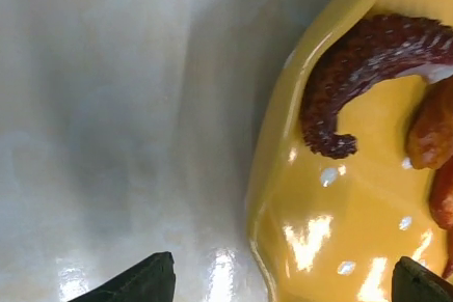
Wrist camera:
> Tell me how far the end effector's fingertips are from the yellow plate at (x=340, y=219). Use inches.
about 1.9 in
